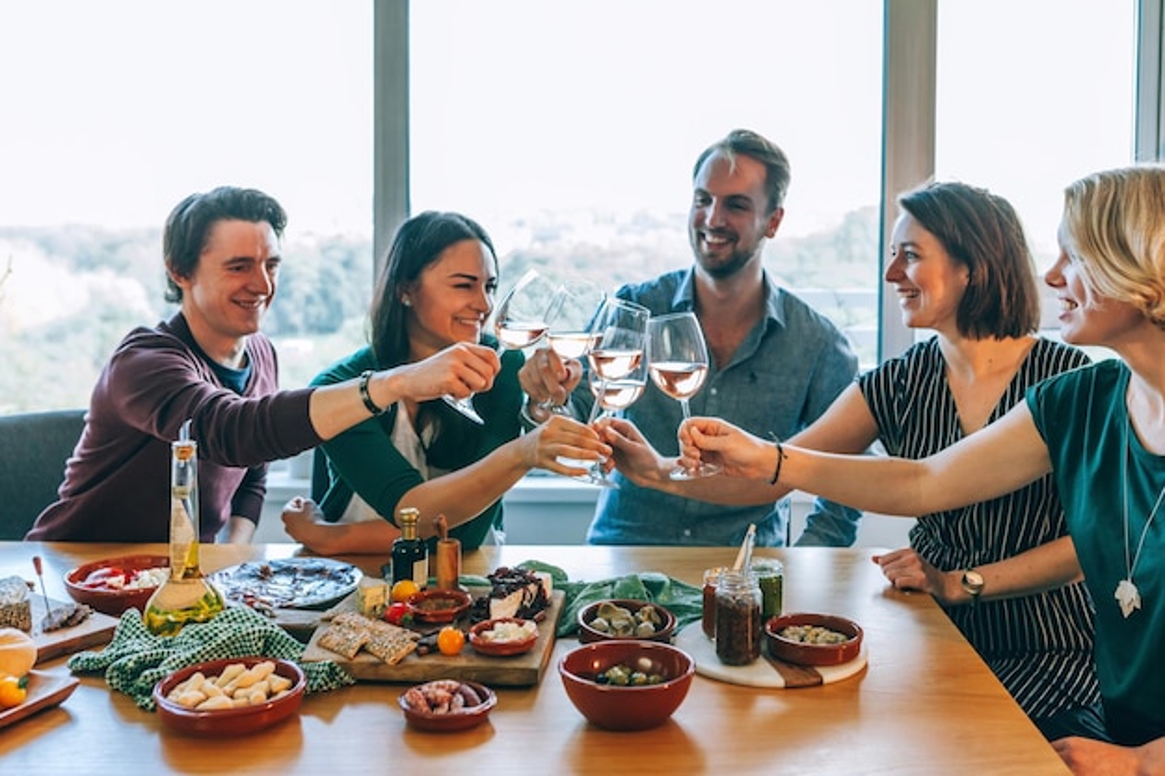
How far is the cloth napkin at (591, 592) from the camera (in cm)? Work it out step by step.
Edge pixels: (514, 568), (697, 586)
Real size ≈ 29.0 cm
Apparent size = √((697 − 514)² + (586 − 568)²) = 184 px
Focal length ≈ 1140 px
Distance from the camera = focal length × real size ÷ apparent size = 1140 × 29.0 ÷ 184 = 179.7 cm
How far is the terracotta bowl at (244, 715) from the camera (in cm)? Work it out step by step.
Edge pixels: (154, 701), (305, 689)
Real size ≈ 17.4 cm
Apparent size = √((305 − 154)² + (701 − 689)²) = 151 px
Distance from the camera = focal length × real size ÷ apparent size = 1140 × 17.4 ÷ 151 = 131.4 cm
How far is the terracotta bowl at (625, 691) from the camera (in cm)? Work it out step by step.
Edge pixels: (558, 672), (694, 672)
Real size ≈ 16.0 cm
Apparent size = 694 − 558 = 136 px
Distance from the camera = focal length × real size ÷ apparent size = 1140 × 16.0 ÷ 136 = 134.1 cm
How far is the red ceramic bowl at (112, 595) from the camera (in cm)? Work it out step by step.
Edge pixels: (64, 586), (168, 568)
Real size ≈ 16.0 cm
Apparent size = √((168 − 64)² + (586 − 568)²) = 106 px
Distance from the camera = focal length × real size ÷ apparent size = 1140 × 16.0 ÷ 106 = 172.1 cm
